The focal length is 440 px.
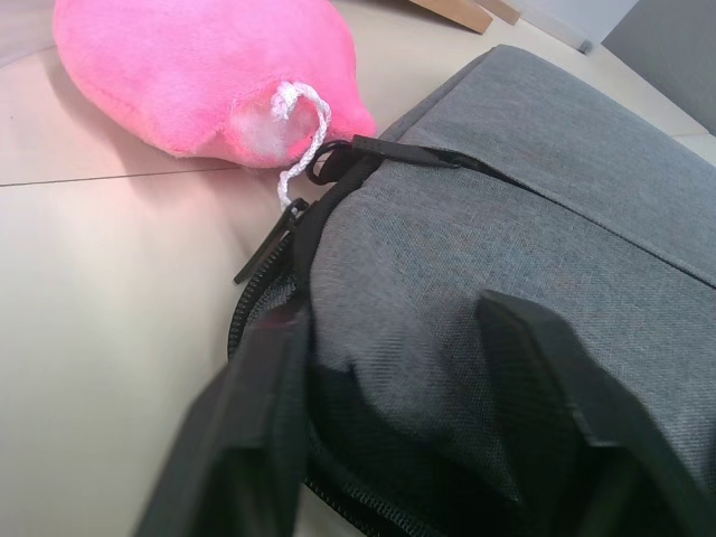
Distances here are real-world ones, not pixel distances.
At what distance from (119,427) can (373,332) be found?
0.059m

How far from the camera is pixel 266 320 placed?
7.8 cm

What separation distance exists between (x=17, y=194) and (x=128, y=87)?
4.2cm

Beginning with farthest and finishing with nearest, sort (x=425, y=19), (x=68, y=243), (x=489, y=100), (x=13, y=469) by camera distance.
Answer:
1. (x=425, y=19)
2. (x=489, y=100)
3. (x=68, y=243)
4. (x=13, y=469)

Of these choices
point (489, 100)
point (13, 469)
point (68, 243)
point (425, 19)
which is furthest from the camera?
point (425, 19)

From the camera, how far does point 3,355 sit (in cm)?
9.3

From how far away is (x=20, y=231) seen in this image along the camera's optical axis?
0.369ft

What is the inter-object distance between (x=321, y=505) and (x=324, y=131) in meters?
0.103

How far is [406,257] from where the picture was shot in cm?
9.7

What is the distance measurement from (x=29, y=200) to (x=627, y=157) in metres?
0.206

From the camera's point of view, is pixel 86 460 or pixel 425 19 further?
pixel 425 19

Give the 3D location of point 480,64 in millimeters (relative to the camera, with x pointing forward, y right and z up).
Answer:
(200, 56, 93)

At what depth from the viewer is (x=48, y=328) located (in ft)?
0.328

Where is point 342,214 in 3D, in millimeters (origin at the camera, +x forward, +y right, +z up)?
(101, -4, 12)

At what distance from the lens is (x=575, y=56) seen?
0.530m

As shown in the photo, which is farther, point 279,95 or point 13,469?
point 279,95

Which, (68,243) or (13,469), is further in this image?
(68,243)

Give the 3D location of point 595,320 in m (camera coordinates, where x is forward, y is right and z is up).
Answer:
(0.104, 0.057, -0.013)

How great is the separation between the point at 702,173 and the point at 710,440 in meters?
0.144

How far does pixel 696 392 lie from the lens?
0.100 m

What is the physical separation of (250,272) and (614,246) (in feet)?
0.347

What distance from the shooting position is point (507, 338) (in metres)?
0.075

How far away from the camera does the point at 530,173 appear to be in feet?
0.457
